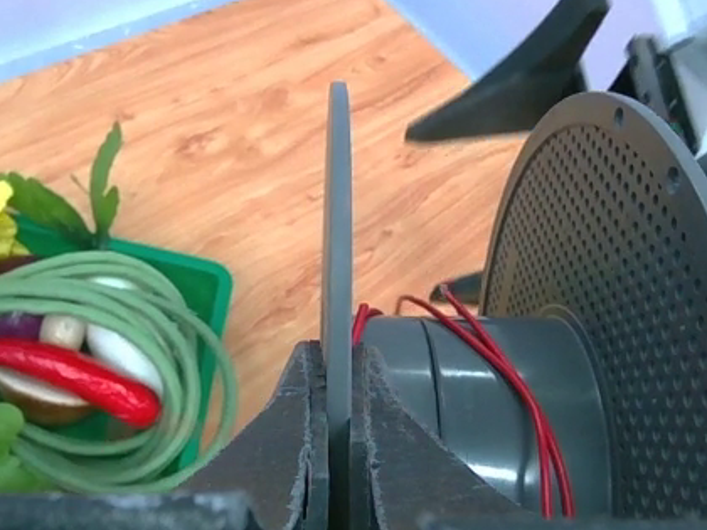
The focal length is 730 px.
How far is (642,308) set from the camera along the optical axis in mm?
143

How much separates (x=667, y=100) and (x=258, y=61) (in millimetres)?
578

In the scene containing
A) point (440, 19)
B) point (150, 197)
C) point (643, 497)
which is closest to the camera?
point (643, 497)

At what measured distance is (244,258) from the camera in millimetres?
662

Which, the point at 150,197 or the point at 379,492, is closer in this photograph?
the point at 379,492

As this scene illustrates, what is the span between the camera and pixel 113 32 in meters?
0.764

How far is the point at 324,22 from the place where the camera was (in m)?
0.874

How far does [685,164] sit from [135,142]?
632mm

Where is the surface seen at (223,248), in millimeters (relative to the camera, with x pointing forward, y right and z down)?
(661, -118, -15)

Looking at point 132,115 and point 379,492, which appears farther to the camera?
point 132,115

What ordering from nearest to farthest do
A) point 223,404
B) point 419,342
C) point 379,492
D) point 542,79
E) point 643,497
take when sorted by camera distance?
point 379,492
point 643,497
point 419,342
point 542,79
point 223,404

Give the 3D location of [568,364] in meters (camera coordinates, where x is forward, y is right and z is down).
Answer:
(0.166, 0.049, 0.023)

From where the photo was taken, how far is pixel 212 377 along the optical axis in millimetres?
524

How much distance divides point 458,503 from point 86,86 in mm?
722

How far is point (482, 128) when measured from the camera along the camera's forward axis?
1.268ft

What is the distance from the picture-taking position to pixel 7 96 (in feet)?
2.219

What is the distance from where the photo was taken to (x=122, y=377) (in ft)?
1.632

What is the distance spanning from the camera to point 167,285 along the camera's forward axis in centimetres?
53.5

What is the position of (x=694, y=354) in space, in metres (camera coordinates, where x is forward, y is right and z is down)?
(0.126, 0.059, 0.016)

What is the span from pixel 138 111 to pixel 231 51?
0.468 ft

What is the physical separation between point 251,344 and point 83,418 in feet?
0.497

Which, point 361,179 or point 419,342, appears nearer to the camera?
point 419,342
